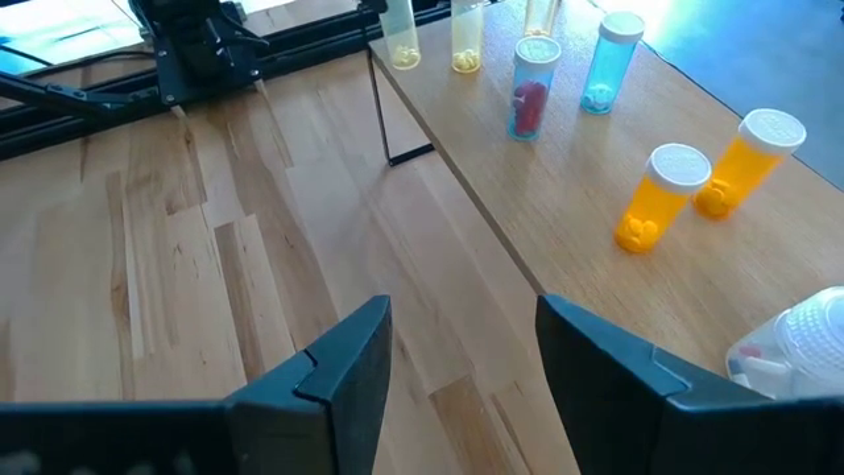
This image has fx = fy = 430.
To crop the light blue bottle seen at (623,25) out of this picture while leaving the white cap seen at (772,131) in, which edge, left or right, should the crop come from?
Answer:
left
A curtain drawn across the picture starting from the left side would cover which first, the light blue bottle seen at (623,25) or the white cap seen at (772,131)?
Answer:
the light blue bottle
